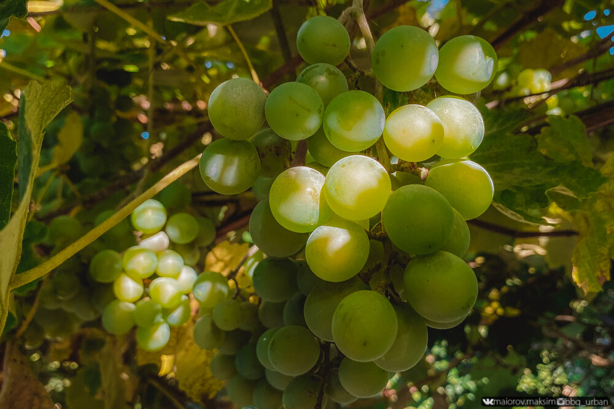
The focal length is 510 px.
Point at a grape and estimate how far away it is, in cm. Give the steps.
Position in the image: (418, 219)
Edge pixels: (390, 195), (445, 243)
Span in the image = √((445 − 390)² + (243 − 195)²) = 73 px
Physical span ≈ 1.8 cm
Depth = focal length × physical span ÷ span in the image = 510 × 1.8 ÷ 73 = 12.6 cm
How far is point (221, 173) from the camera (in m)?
0.145
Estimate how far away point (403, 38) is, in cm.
13.3
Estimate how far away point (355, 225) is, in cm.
13.7
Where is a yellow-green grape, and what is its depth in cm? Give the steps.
Position in the image: (440, 286)
Edge pixels: (405, 268), (473, 304)
Span in the image = √((473 − 405)² + (304 − 268)²) = 77 px
Physical span ≈ 1.9 cm
Depth = focal length × physical span ÷ span in the image = 510 × 1.9 ÷ 77 = 12.6 cm
